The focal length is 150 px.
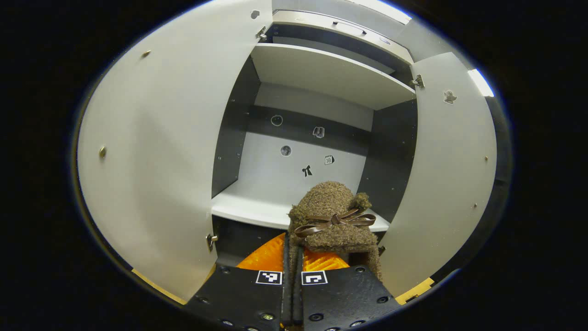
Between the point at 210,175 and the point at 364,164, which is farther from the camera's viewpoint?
the point at 364,164

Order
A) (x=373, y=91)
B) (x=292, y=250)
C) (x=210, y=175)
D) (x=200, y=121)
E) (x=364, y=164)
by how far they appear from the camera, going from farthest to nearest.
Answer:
(x=364, y=164)
(x=373, y=91)
(x=210, y=175)
(x=200, y=121)
(x=292, y=250)

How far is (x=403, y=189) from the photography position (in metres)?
0.336

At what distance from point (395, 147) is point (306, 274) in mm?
488

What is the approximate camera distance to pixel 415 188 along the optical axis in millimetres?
276

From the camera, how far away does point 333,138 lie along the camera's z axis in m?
0.553

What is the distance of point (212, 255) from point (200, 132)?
353 mm

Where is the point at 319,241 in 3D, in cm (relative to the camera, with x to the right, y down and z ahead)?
(2.1, 6.6, 10.1)

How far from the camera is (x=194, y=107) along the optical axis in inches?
6.32

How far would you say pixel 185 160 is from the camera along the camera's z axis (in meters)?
0.173

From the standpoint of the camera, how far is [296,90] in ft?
1.612

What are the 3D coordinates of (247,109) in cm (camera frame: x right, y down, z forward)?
(-15.3, -22.1, 43.8)

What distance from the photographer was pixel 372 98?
1.346ft

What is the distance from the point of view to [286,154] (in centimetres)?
55.9

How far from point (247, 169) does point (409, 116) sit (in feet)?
2.051

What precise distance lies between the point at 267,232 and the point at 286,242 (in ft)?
1.630

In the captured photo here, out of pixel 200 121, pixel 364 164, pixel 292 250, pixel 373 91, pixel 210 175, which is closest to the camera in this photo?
pixel 292 250

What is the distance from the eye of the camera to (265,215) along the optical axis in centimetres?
34.8

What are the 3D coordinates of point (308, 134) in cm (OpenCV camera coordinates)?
(5.6, -14.4, 54.6)

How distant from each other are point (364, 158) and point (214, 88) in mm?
594

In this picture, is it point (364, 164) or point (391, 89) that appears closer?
point (391, 89)

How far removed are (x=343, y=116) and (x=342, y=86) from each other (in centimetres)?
16.4

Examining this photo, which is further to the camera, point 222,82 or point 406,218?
point 406,218
